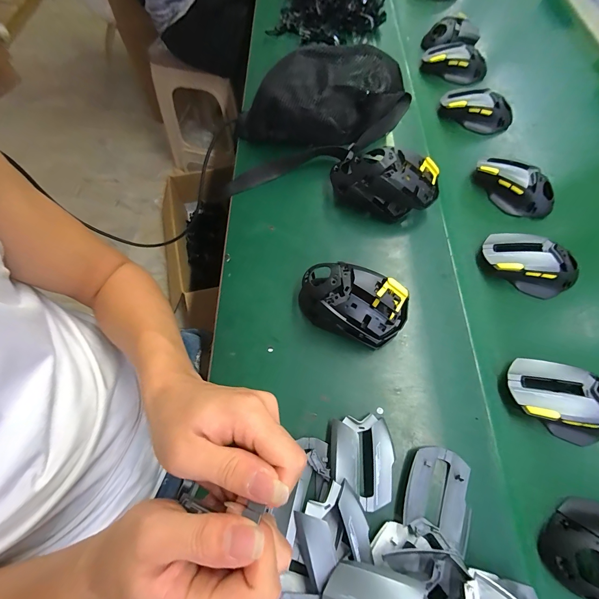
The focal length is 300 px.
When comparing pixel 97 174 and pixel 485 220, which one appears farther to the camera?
pixel 97 174

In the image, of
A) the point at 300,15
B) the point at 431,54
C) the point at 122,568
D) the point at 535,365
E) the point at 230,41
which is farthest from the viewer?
the point at 230,41

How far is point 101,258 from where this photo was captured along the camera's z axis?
0.327 metres

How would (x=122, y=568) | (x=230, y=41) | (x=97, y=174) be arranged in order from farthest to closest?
(x=97, y=174), (x=230, y=41), (x=122, y=568)

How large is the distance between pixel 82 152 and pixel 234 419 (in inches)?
66.45

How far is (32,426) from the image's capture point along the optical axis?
0.254 m

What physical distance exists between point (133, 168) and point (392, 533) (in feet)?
5.122

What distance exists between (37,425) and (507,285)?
0.527m

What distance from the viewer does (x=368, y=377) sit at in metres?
0.335

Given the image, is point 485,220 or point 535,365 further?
point 485,220

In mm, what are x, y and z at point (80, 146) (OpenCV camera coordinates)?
(-1005, -702, 1387)

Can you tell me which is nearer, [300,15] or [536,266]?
[536,266]

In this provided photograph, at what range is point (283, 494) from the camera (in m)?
0.160

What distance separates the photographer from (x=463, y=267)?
0.399 metres

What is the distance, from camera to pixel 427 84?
557 mm

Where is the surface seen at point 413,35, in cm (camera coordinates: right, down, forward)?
(23.0, -53.5, 61.3)

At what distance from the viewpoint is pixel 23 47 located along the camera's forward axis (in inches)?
63.17

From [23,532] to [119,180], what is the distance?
54.63 inches

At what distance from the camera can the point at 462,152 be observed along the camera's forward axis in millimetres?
497

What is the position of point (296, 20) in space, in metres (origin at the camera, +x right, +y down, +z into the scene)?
(-0.006, -0.556, 0.604)

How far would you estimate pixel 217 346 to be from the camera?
35.2cm

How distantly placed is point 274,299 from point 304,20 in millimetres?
598

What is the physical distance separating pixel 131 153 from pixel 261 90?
4.034 feet
